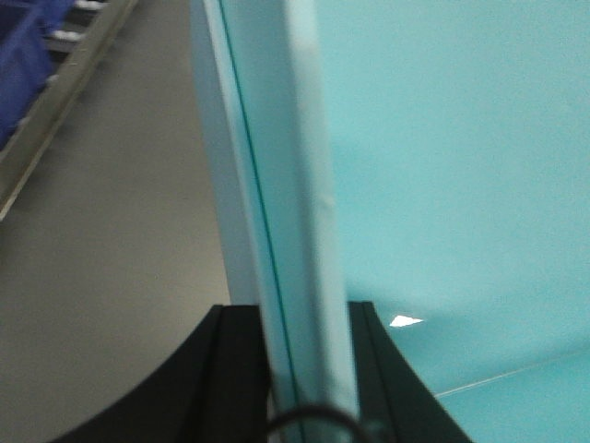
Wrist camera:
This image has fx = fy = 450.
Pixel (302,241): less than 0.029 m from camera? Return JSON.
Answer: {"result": false}
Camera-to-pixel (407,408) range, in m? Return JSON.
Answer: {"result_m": 0.071}
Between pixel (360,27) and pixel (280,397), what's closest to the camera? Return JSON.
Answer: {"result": "pixel (280,397)"}
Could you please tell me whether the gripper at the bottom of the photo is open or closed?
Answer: Closed or nearly closed
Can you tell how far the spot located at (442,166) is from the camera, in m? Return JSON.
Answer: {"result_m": 0.177}
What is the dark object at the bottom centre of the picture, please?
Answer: The black gripper
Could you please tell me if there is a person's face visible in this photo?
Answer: No, there is no face visible in the photo.
